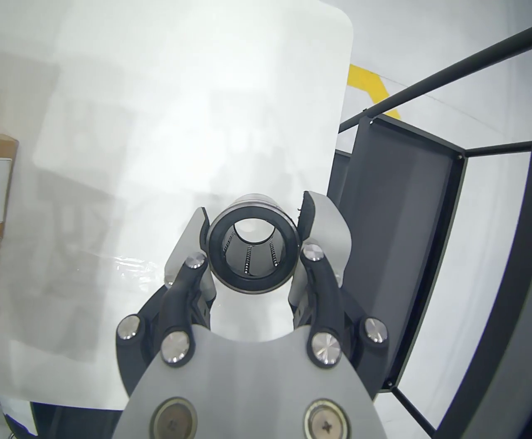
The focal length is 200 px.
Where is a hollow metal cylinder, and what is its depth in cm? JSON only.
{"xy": [261, 247], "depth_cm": 14.2}
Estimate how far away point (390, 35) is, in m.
0.93
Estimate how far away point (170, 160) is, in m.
0.22
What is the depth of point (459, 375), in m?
1.20
